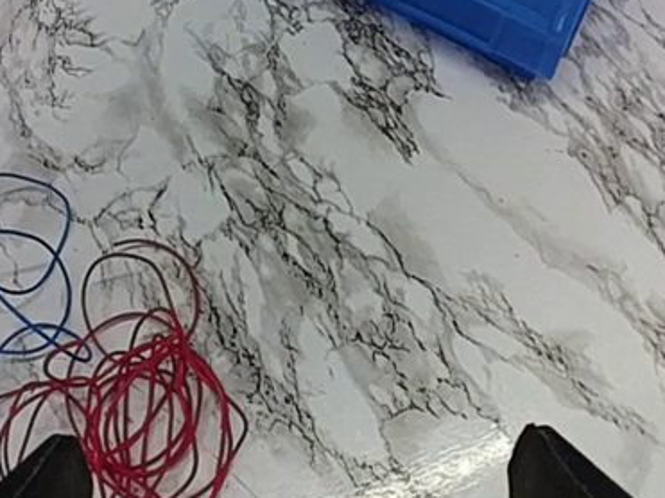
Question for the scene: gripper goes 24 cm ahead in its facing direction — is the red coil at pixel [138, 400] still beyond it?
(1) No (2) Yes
1
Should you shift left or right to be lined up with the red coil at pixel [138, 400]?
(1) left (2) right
1
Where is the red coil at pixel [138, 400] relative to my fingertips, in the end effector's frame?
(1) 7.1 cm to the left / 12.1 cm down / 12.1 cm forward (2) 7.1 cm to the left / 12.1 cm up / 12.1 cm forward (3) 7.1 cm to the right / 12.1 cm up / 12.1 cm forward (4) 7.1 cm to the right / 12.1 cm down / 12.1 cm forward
1
